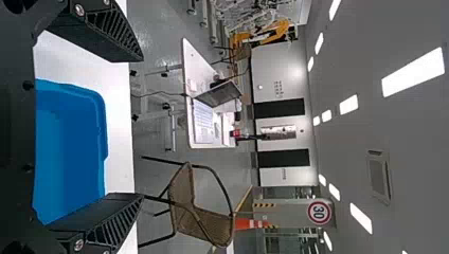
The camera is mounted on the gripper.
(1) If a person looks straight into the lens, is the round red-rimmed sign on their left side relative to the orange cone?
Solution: Yes.
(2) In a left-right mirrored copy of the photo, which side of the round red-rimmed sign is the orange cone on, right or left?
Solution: Right.
